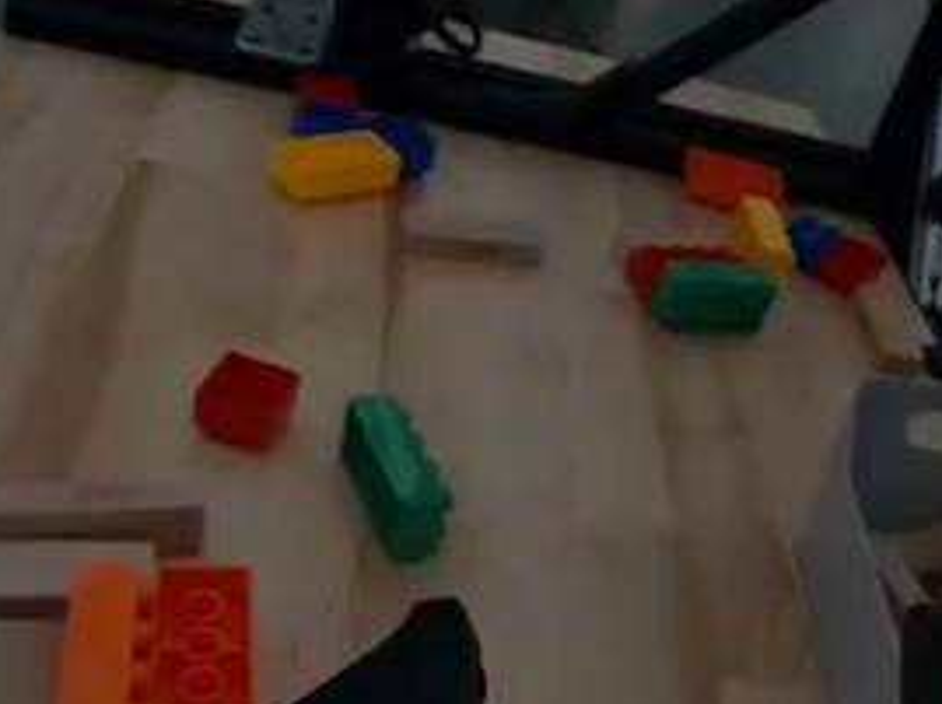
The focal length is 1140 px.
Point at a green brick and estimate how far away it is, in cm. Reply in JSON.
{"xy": [393, 474], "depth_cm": 42.8}
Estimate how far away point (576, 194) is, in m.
0.711
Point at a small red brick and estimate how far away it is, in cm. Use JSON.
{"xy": [250, 401], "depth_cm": 45.2}
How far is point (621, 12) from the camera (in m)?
3.231
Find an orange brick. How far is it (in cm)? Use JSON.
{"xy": [99, 674], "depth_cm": 33.1}
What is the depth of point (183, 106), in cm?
65.9
